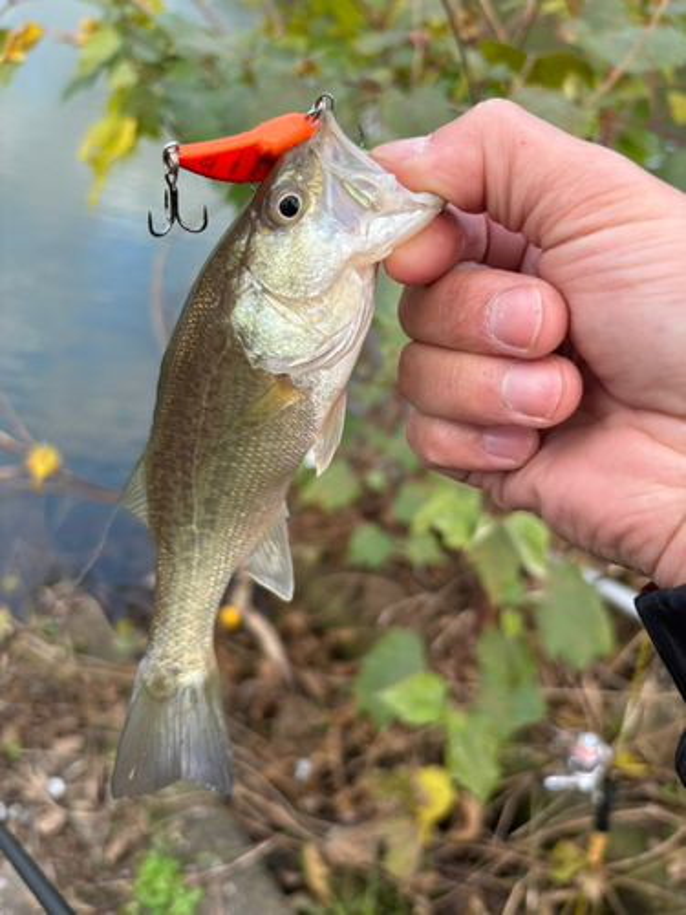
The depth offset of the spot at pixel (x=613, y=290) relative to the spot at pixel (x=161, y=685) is -1.3 inches.
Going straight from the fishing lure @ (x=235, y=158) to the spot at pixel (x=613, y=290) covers 3.8 inches.
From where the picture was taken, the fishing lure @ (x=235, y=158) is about 7.1 inches away.
